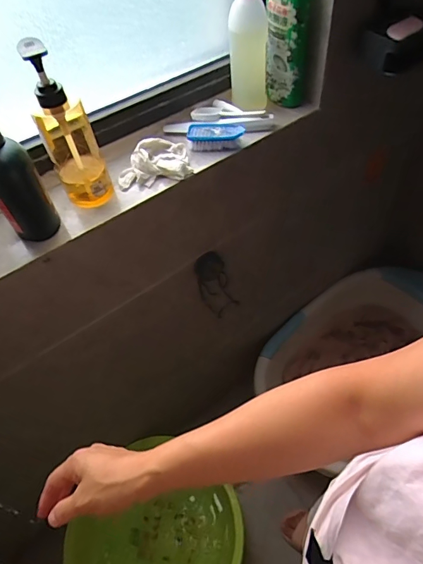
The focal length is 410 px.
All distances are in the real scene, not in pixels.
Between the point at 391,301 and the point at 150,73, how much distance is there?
1163mm

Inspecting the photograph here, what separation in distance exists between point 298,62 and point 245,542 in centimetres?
118.9

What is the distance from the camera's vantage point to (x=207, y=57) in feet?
2.390

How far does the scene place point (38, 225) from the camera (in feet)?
1.925

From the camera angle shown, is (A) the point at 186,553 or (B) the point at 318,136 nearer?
(B) the point at 318,136

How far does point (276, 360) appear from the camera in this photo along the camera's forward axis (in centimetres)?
129.6

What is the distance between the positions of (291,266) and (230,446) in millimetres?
831

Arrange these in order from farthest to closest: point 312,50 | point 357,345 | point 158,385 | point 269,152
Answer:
1. point 357,345
2. point 158,385
3. point 269,152
4. point 312,50

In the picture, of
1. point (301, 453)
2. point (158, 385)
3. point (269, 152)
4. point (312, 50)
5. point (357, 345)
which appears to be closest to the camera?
point (301, 453)

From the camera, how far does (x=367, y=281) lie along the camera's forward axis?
1.438m

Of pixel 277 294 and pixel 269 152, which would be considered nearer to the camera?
pixel 269 152

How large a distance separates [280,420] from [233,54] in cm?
60.2

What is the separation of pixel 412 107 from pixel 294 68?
35.2 centimetres

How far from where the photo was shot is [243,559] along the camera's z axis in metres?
1.135

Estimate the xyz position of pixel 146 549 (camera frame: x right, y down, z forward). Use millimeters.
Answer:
(-177, 731, 1148)

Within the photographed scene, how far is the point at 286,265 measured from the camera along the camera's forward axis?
3.692ft

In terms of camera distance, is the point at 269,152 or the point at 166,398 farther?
the point at 166,398

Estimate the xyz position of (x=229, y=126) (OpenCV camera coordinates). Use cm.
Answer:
(3.0, -26.3, 69.0)

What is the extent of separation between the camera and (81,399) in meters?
0.932

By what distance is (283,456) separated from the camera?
0.363 meters

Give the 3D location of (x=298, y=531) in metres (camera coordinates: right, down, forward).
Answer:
(0.244, 0.695, 1.154)

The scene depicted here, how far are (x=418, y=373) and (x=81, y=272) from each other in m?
0.510

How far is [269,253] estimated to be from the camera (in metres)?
1.057
